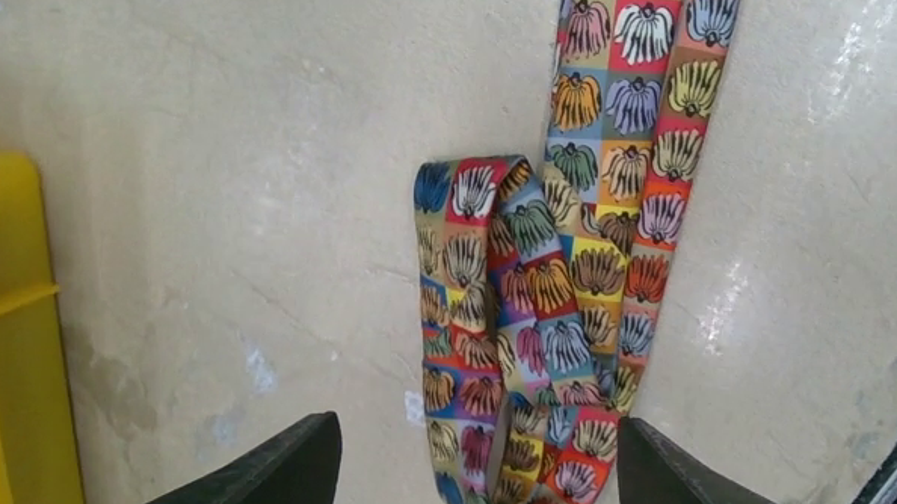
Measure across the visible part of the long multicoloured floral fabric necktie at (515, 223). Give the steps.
Physical size ≈ 9.5 cm
Opposite edges: (414, 197), (669, 263)
Size in the image = √((669 − 414)² + (263 − 197)²) = 263 px
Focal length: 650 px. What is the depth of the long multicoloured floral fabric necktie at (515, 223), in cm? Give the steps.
Distance = focal length × physical size ÷ size in the image = 650 × 9.5 ÷ 263 = 23.5 cm
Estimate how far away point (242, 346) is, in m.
0.271
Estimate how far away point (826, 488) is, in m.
0.269
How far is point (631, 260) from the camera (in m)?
0.238
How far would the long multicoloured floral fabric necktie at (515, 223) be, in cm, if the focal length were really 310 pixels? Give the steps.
Distance = focal length × physical size ÷ size in the image = 310 × 9.5 ÷ 263 = 11.2 cm
